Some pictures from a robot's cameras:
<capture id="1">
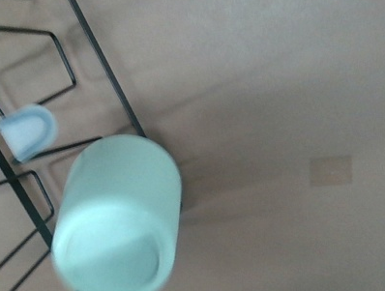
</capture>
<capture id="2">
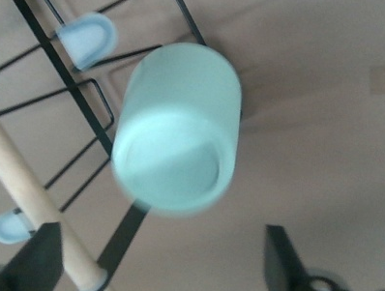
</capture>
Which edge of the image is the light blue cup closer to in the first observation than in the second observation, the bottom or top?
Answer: Bottom
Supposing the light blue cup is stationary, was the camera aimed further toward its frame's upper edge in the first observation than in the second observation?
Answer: Yes
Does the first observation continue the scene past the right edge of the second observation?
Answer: Yes
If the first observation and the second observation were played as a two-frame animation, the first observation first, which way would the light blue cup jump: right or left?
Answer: Right
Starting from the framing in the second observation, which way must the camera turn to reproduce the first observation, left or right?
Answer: Right
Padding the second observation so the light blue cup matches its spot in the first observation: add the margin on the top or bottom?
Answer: Top
